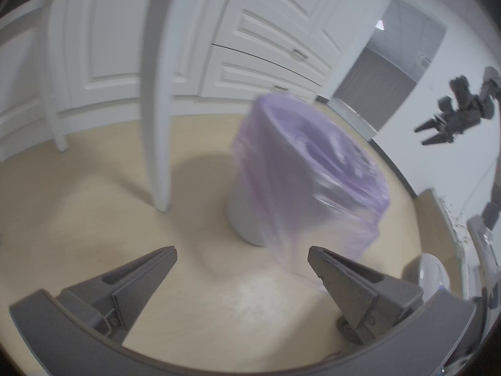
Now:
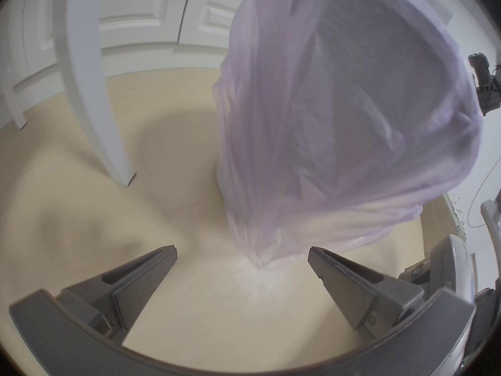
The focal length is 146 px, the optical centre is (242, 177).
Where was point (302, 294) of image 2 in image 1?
[284, 298]
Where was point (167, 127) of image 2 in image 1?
[191, 169]
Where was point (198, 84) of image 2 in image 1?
[214, 131]
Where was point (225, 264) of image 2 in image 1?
[228, 269]
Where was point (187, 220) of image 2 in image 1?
[205, 237]
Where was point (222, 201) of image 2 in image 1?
[229, 226]
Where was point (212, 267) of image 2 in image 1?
[219, 269]
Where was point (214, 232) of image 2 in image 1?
[222, 247]
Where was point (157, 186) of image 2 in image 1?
[186, 213]
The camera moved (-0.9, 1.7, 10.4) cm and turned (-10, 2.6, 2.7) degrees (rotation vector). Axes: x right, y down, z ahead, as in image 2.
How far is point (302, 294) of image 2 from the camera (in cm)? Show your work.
Match in image 1: (284, 298)
Lens distortion: too large to triangulate
Estimated depth ≈ 18.2 cm
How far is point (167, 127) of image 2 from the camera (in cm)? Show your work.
Match in image 1: (191, 169)
Lens distortion: too large to triangulate
Estimated depth ≈ 24.2 cm
